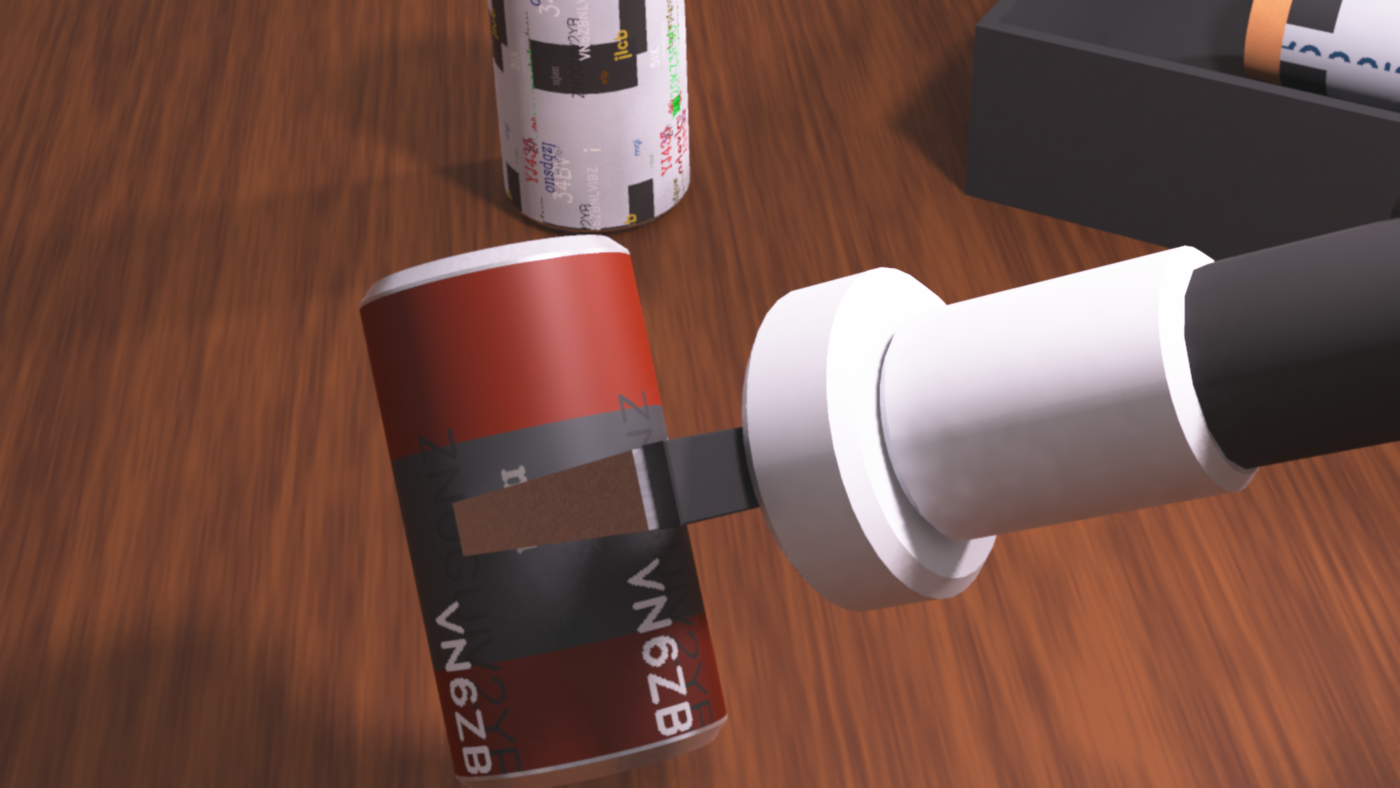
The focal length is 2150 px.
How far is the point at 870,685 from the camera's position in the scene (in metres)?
0.640

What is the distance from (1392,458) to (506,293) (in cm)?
36.4

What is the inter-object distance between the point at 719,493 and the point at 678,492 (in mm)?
14

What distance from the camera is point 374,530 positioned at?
701 mm

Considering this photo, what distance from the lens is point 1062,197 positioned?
833mm

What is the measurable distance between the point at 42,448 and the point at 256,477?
0.079 m

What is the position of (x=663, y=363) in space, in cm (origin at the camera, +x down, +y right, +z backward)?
(-1.1, -1.3, -77.0)

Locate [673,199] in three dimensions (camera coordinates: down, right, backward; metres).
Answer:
(-0.076, -0.010, -0.842)

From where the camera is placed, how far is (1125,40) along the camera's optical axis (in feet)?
3.106

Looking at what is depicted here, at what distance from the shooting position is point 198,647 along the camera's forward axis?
0.659 m

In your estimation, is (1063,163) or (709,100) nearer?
(1063,163)

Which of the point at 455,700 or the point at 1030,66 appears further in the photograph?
the point at 1030,66

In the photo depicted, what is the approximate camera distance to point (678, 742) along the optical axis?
48.8cm

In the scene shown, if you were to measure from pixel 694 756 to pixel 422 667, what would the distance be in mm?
91

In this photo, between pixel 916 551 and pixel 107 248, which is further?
pixel 107 248

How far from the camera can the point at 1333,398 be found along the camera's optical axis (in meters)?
0.391

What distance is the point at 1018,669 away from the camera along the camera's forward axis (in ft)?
2.112
